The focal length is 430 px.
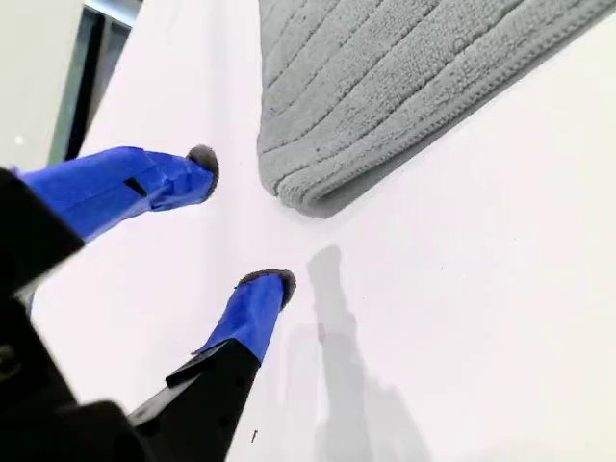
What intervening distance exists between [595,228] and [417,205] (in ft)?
0.187

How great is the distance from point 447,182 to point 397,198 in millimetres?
21

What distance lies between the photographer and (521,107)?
0.128 meters

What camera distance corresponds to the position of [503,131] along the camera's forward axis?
5.16 inches

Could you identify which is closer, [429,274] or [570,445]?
[570,445]

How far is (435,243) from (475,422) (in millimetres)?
53

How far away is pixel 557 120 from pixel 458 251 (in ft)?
0.147

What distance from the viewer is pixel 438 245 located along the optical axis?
0.459ft

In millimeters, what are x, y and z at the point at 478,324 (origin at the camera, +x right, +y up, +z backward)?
(47, -27, -124)

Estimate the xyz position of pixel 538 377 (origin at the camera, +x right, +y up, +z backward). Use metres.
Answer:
(0.057, -0.037, -0.109)

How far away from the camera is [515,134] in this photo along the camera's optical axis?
127 mm

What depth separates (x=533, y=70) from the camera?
0.129m

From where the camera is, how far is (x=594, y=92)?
0.112 meters

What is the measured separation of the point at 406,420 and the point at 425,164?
0.084 metres

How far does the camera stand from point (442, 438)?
4.89 inches

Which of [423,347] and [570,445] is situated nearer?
[570,445]

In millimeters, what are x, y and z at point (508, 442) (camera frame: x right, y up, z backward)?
(50, -54, -110)

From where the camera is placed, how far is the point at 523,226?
0.390 ft

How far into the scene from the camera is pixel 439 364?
0.429 feet

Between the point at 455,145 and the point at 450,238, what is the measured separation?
0.032m
